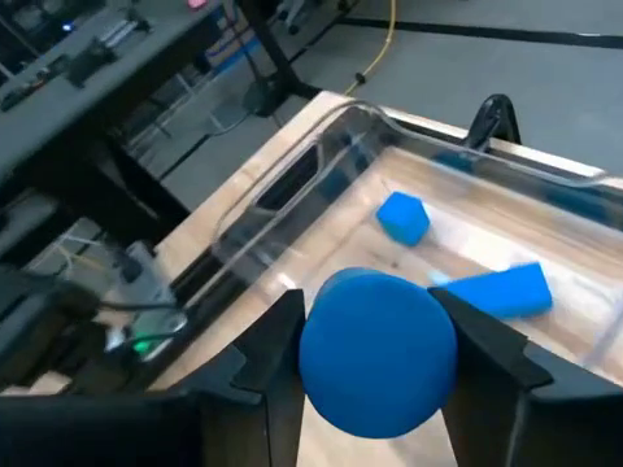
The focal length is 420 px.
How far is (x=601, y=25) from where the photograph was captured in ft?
5.432

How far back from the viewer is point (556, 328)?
0.870 ft

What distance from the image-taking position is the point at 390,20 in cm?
259.3

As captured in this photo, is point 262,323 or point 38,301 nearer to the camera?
point 262,323

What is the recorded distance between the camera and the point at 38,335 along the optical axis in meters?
0.323

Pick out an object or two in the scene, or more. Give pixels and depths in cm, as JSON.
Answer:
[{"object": "blue block", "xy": [378, 350], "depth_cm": 7.9}]

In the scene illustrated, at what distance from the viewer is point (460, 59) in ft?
6.514

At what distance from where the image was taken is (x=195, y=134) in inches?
110.91

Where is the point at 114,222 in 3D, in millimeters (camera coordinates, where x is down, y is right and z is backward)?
(-19, -343, -754)

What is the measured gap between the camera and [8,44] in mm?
2480

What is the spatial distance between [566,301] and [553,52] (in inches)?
72.16

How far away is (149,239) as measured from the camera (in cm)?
80.8

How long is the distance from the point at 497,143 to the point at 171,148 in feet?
9.049

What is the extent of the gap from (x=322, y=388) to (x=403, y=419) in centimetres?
1.6

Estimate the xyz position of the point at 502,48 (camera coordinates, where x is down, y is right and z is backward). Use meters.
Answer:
(-0.844, 0.875, -1.874)

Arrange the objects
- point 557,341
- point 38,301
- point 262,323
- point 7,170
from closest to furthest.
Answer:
point 262,323
point 557,341
point 38,301
point 7,170

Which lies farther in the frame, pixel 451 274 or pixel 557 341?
pixel 451 274

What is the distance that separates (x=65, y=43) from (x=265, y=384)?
1.047m
